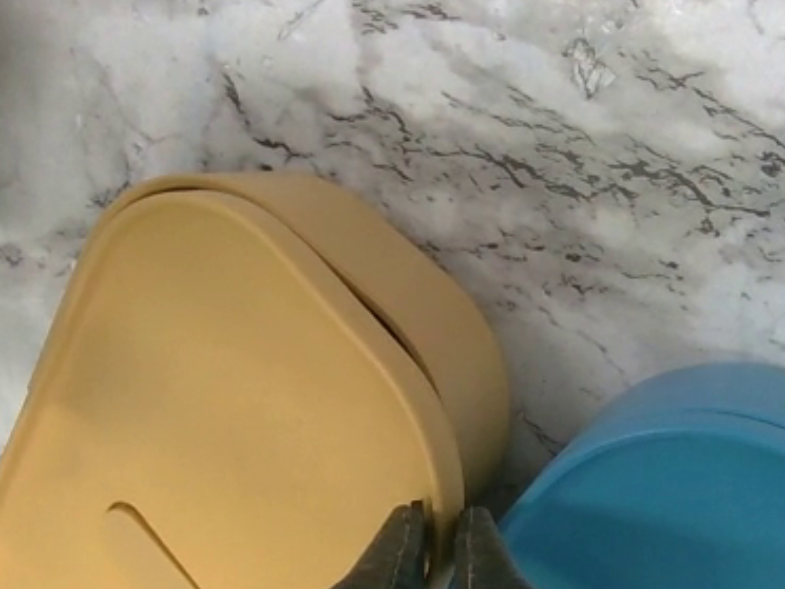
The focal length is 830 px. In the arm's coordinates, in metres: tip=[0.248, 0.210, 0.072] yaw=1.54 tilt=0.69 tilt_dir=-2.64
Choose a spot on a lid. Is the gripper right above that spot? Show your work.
Lid: pixel (224, 431)
Spot straight below the gripper: (551, 433)
Offset right in the picture ≈ -0.053 m
Offset up in the picture ≈ 0.010 m
Picture right, in the arm's axes = (cos(yaw), sin(yaw)) = (cos(1.54), sin(1.54)) = (0.031, 1.000)
Picture up, in the arm's axes = (-sin(yaw), cos(yaw)) = (-1.000, 0.031)
Move = offset right · picture right + offset up · picture up = -0.053 · (0.031, 1.000) + 0.010 · (-1.000, 0.031) = (-0.012, -0.053) m
Target = tip + move = (0.248, 0.210) + (-0.012, -0.053) = (0.236, 0.157) m
Length of the move = √((-0.012)² + (-0.053)²) = 0.054 m
Lined up (within 0.02 m)? 0.054 ≥ 0.02, so no
